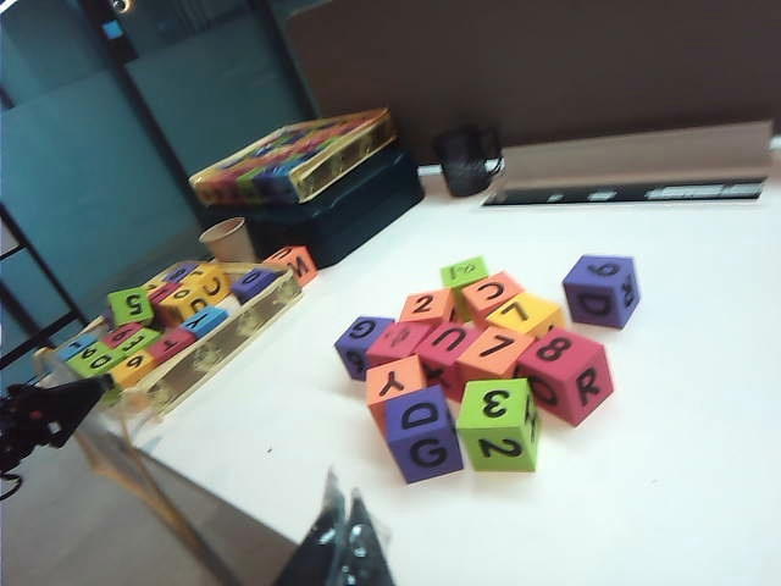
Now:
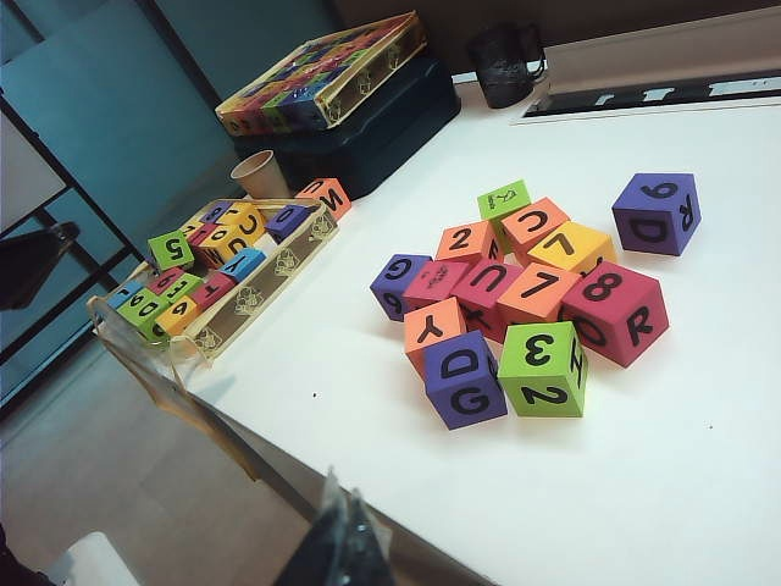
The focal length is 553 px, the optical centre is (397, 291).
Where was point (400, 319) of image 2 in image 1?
[362, 376]
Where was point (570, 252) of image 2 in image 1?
[525, 318]
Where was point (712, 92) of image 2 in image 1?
[650, 195]
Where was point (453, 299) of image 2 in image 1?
[415, 357]
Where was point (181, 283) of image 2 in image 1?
[138, 338]
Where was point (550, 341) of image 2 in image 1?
[506, 395]
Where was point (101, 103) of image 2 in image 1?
[67, 169]
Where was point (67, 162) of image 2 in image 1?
[23, 223]
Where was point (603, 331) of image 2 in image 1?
[554, 390]
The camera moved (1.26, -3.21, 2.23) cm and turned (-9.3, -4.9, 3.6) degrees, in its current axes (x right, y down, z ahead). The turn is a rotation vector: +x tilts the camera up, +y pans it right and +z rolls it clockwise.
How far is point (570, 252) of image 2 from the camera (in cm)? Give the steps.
Same point in image 1: (525, 318)
Lens distortion: small
Corrected for the turn = (525, 318) rotated by (9.3, 4.9, -3.6) degrees = (576, 218)
Disparity in y = 218 − 252 = -34 px
Pixels from centre = 218 − 291 = -73 px
Depth = (focal length × move down − pixels from centre × move ahead) / disparity = (553 × (-3.21) − (-73) × 2.23) / (-34) = (-1775.13 − (-162.79)) / (-34) = -1612.34 / (-34) = 47.4 cm
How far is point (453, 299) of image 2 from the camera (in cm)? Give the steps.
Same point in image 1: (415, 357)
Lens distortion: small
Corrected for the turn = (415, 357) rotated by (9.3, 4.9, -3.6) degrees = (464, 264)
Disparity in y = 264 − 299 = -35 px
Pixels from centre = 264 − 291 = -27 px
Depth = (focal length × move down − pixels from centre × move ahead) / disparity = (553 × (-3.21) − (-27) × 2.23) / (-35) = (-1775.13 − (-60.21)) / (-35) = -1714.92 / (-35) = 49.0 cm
